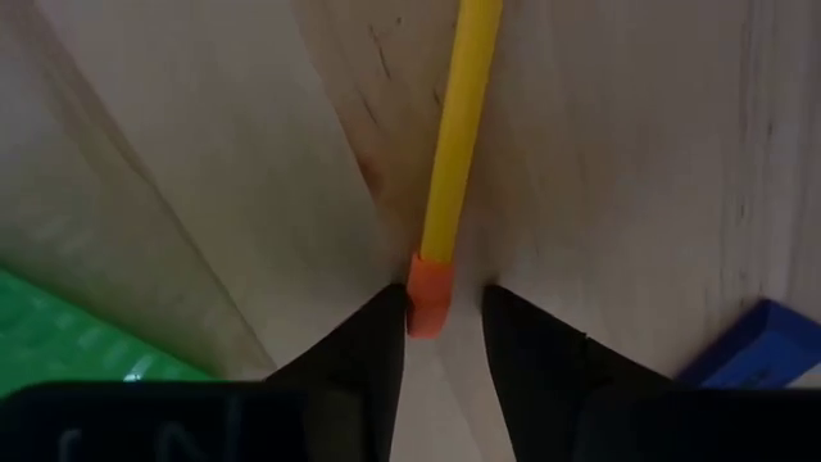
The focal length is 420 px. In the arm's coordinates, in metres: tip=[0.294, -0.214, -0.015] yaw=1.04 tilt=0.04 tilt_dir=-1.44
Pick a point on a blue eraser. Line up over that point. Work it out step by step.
Blue eraser: pixel (765, 352)
Where the gripper would land: (451, 307)
Gap right in the picture ≈ 0.080 m
Gap up in the picture ≈ -0.008 m
Picture right, in the arm's axes = (cos(yaw), sin(yaw)) = (cos(1.04), sin(1.04)) = (0.506, 0.862)
Picture up, in the arm's axes = (-sin(yaw), cos(yaw)) = (-0.862, 0.506)
Move = gap right * picture right + gap up * picture up = 0.080 * (0.506, 0.862) + (-0.008) * (-0.862, 0.506) = (0.047, 0.065) m
New position = tip + move = (0.294, -0.214) + (0.047, 0.065) = (0.341, -0.149) m
Distance to move = sqrt(0.047^2 + 0.065^2) = 0.080 m
Lined up before the move (within 0.02 m)? 0.080 >= 0.02, so no
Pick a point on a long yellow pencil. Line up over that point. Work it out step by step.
Long yellow pencil: pixel (454, 181)
Where the gripper would land: (451, 307)
Gap right in the picture ≈ -0.001 m
Gap up in the picture ≈ 0.038 m
Picture right, in the arm's axes = (cos(yaw), sin(yaw)) = (cos(1.04), sin(1.04)) = (0.506, 0.862)
Picture up, in the arm's axes = (-sin(yaw), cos(yaw)) = (-0.862, 0.506)
Move = gap right * picture right + gap up * picture up = -0.001 * (0.506, 0.862) + 0.038 * (-0.862, 0.506) = (-0.033, 0.018) m
New position = tip + move = (0.294, -0.214) + (-0.033, 0.018) = (0.261, -0.196) m
Distance to move = sqrt((-0.033)^2 + 0.018^2) = 0.038 m
Lined up before the move (within 0.02 m)? 0.038 >= 0.02, so no
